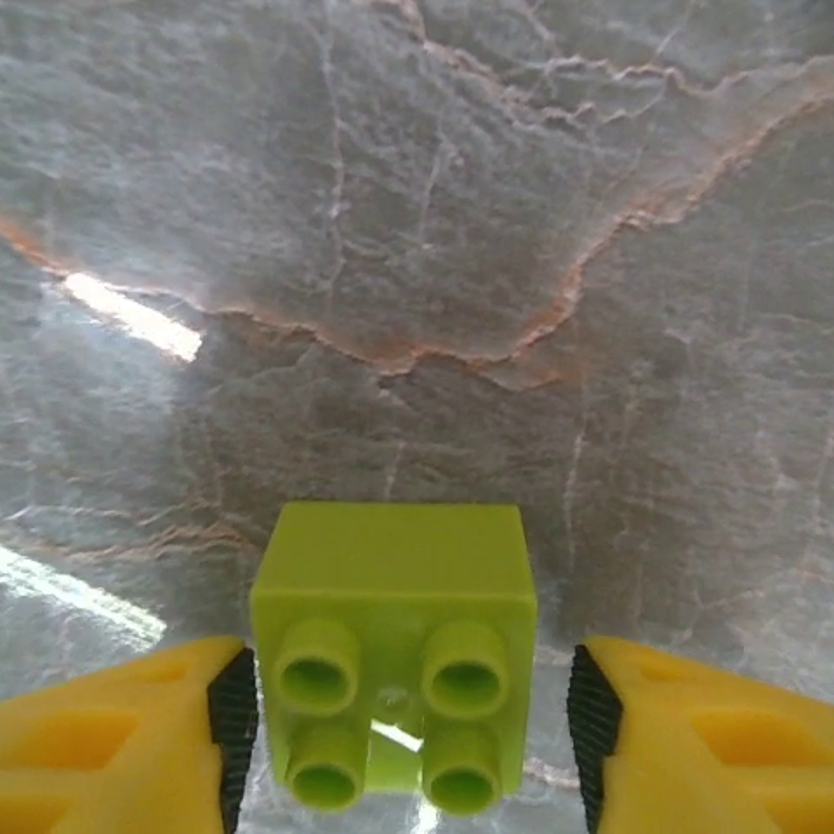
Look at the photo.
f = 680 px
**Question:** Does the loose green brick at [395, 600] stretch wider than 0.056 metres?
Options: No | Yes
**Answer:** No

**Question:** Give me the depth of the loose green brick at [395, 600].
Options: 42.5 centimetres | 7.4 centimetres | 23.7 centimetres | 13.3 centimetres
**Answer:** 7.4 centimetres

